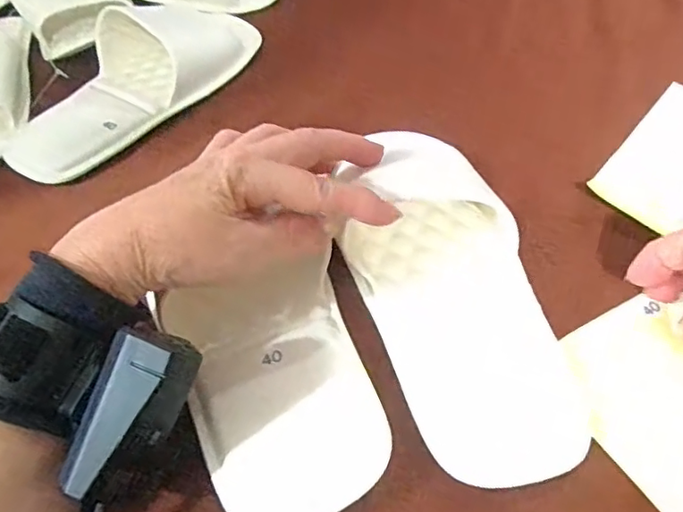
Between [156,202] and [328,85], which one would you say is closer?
[156,202]

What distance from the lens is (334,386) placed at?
0.914ft

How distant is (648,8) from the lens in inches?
21.00

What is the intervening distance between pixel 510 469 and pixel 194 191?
7.34 inches

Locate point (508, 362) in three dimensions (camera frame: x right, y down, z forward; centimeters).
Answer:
(8.3, 5.3, 29.8)

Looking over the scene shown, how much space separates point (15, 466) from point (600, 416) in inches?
10.05

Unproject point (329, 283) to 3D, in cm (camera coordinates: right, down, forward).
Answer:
(-0.7, 1.5, 32.9)

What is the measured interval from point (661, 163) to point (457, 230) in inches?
6.01

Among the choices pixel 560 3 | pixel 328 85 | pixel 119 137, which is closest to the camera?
pixel 119 137

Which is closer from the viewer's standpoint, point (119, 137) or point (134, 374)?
point (134, 374)

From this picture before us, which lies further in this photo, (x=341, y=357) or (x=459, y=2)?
(x=459, y=2)

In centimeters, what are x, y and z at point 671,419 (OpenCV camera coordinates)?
(15.5, 7.7, 28.1)

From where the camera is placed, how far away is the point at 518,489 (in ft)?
0.86

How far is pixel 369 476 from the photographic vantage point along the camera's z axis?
0.825ft

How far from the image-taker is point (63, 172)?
1.332 feet

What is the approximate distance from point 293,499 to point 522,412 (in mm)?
113

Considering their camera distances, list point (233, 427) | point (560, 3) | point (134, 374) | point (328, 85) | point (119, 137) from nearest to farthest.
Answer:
point (134, 374) → point (233, 427) → point (119, 137) → point (328, 85) → point (560, 3)

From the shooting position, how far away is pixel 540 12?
1.793 ft

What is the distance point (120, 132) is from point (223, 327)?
0.662 feet

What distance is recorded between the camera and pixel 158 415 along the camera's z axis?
0.24 meters

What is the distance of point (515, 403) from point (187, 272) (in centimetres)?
16.5

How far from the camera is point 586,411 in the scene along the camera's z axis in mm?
280

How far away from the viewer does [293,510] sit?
24.7 centimetres
